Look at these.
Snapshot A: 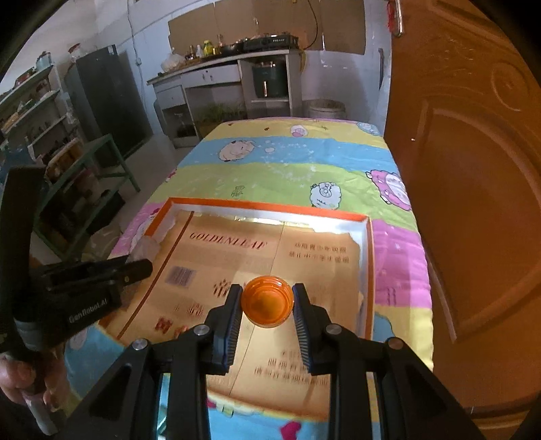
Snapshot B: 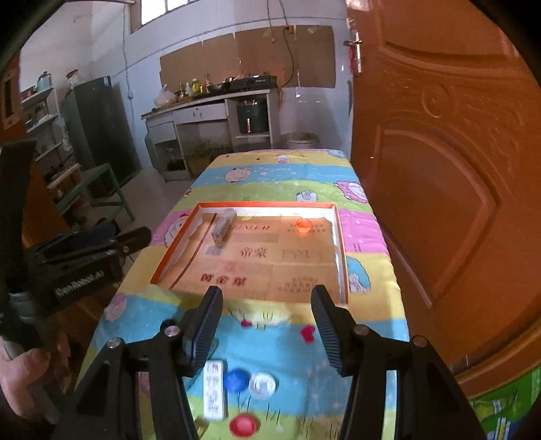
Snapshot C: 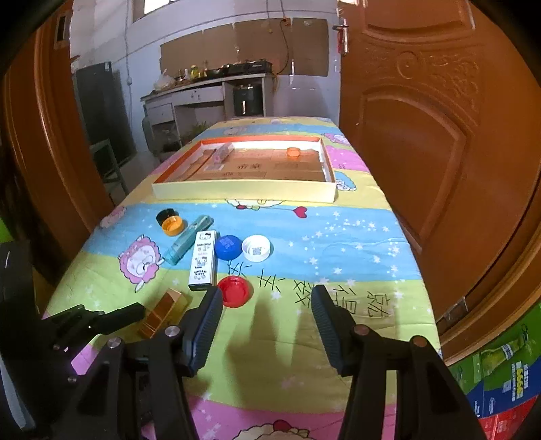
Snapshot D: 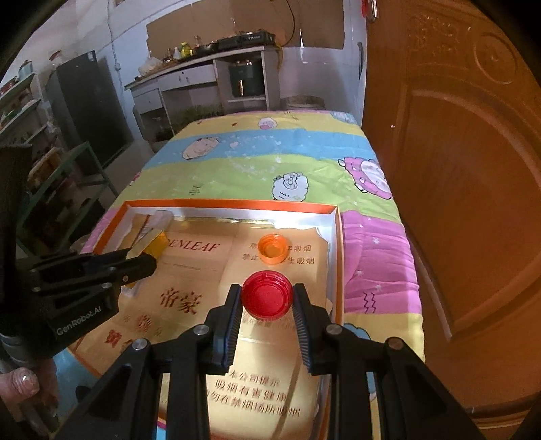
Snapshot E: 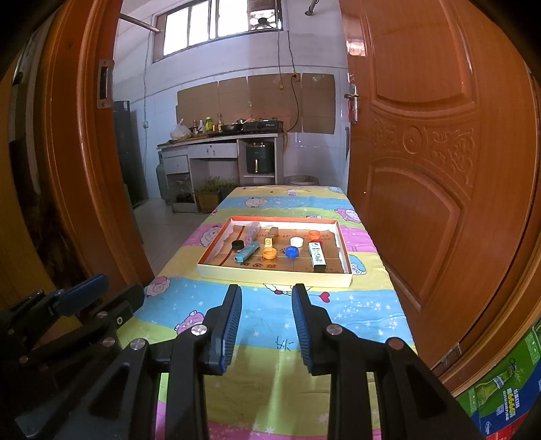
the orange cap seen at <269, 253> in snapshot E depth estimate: 0.462 m
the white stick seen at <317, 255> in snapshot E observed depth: 0.422 m
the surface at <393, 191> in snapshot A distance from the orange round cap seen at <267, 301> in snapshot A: 0.309 m
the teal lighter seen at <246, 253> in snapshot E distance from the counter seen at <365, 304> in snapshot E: 0.265 m
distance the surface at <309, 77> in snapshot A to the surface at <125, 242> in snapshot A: 1.787 m
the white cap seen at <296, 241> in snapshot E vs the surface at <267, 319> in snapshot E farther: the white cap seen at <296, 241> in snapshot E
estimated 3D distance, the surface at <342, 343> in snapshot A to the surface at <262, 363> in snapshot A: 0.139 m
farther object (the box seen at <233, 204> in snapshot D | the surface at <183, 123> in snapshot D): the surface at <183, 123> in snapshot D
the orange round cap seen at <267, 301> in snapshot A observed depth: 0.118 m
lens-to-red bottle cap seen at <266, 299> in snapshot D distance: 0.121 m
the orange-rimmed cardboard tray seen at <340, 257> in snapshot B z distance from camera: 0.317 m
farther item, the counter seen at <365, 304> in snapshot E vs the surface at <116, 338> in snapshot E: the counter seen at <365, 304> in snapshot E
